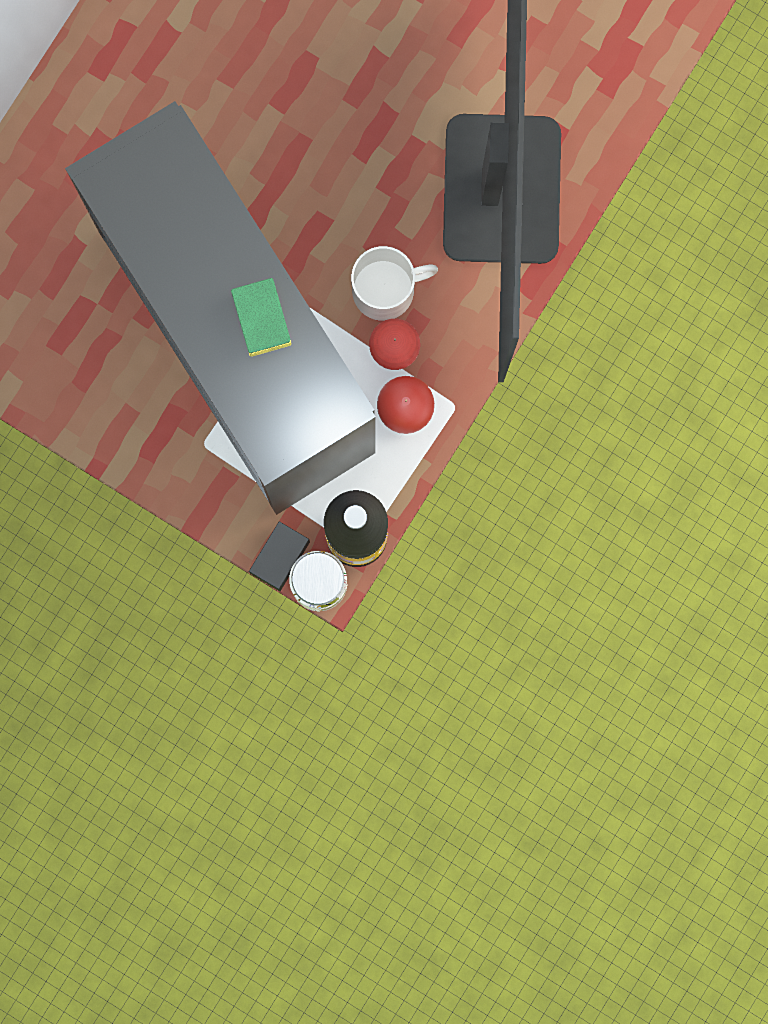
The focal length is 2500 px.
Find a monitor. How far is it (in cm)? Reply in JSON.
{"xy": [498, 187], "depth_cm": 355.4}
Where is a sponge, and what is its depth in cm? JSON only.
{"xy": [261, 317], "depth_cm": 323.1}
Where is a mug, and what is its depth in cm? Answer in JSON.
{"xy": [386, 282], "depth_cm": 366.9}
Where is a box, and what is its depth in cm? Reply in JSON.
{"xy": [279, 556], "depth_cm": 357.8}
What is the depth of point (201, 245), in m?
3.27
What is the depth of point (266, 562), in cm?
357.7
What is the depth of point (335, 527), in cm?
337.5
